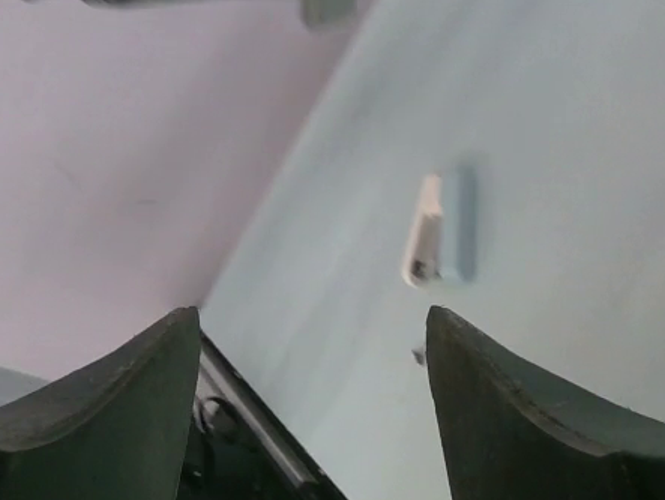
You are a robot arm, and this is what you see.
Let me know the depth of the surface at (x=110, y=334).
About 79.3 cm
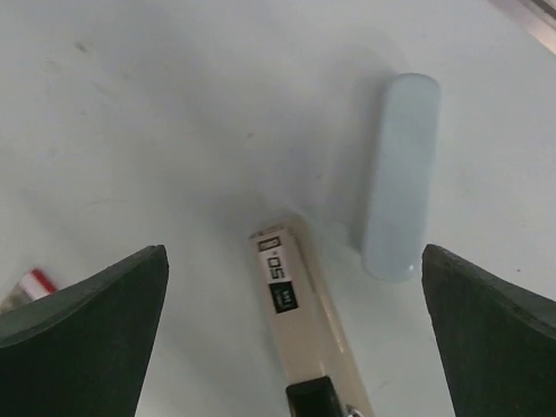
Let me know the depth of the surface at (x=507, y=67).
About 24.9 cm
